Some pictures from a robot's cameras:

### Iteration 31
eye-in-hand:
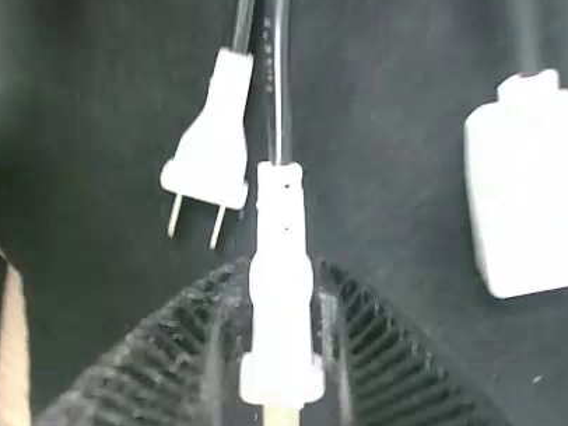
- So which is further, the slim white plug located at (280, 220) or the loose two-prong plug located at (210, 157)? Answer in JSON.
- {"answer": "loose two-prong plug"}
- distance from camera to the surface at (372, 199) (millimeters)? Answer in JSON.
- {"answer_mm": 188}
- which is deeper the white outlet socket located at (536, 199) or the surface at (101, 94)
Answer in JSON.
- {"answer": "surface at (101, 94)"}
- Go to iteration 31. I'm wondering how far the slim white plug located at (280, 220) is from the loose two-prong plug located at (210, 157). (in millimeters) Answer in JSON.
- {"answer_mm": 62}
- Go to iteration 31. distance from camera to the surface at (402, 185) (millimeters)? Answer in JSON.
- {"answer_mm": 186}

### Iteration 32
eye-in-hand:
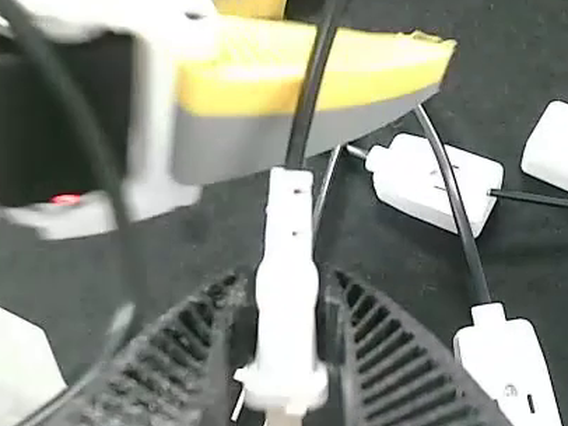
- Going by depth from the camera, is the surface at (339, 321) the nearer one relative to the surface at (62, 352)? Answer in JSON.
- {"answer": true}
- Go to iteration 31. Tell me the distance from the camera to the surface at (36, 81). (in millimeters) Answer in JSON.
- {"answer_mm": 191}

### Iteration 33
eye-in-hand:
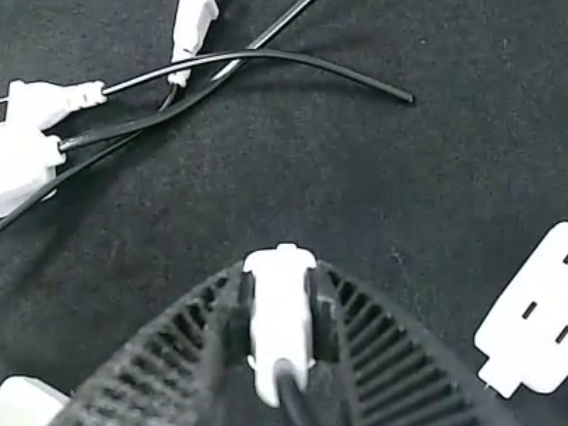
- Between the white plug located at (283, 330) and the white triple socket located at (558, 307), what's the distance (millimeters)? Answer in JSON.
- {"answer_mm": 107}
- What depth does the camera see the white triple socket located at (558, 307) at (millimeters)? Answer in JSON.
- {"answer_mm": 189}
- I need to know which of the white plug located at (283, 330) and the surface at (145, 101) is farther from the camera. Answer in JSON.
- {"answer": "surface at (145, 101)"}
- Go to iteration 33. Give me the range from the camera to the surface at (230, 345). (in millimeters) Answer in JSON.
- {"answer_mm": 115}
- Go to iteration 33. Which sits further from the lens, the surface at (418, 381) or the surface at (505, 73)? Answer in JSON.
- {"answer": "surface at (505, 73)"}
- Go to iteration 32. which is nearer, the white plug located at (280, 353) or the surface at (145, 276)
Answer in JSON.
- {"answer": "white plug located at (280, 353)"}
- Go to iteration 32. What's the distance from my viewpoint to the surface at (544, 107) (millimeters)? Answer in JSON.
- {"answer_mm": 291}
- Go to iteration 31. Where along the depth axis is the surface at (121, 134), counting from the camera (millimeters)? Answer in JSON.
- {"answer_mm": 192}
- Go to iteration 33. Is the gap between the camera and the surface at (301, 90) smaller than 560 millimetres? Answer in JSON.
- {"answer": true}
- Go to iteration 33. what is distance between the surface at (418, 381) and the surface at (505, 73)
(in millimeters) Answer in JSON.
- {"answer_mm": 179}
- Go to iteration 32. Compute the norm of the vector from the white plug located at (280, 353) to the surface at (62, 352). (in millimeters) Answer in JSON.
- {"answer_mm": 190}
